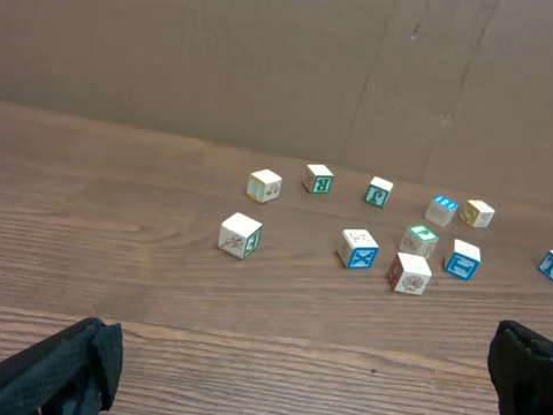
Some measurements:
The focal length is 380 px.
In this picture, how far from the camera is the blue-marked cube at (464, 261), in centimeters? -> 42.3
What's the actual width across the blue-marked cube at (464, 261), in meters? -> 0.031
